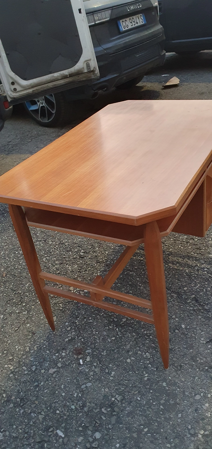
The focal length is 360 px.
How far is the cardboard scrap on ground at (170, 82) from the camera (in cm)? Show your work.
Edge pixels: (164, 87), (177, 77)
Physical size ≈ 22.3 cm
Apparent size = √((177 - 164)² + (87 - 77)²) = 16 px
Depth = focal length × physical size / apparent size = 360 × 22.3 / 16 = 501.8 cm
